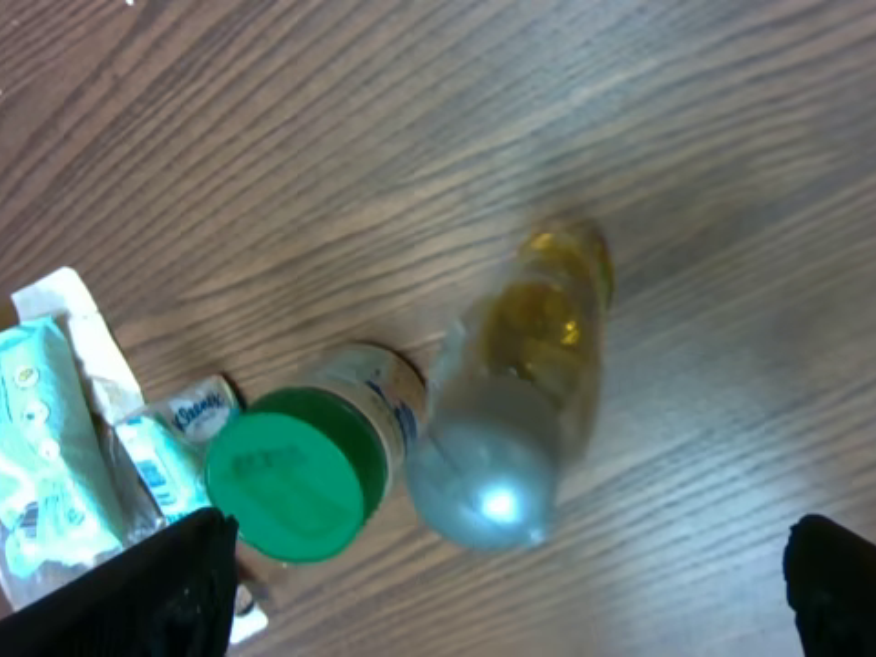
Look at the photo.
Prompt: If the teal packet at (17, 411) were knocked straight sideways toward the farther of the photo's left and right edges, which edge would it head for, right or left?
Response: right

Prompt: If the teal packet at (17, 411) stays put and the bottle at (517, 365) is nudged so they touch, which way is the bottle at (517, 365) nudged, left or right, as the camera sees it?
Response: left

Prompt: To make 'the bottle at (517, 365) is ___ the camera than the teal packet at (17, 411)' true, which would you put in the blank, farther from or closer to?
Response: closer to

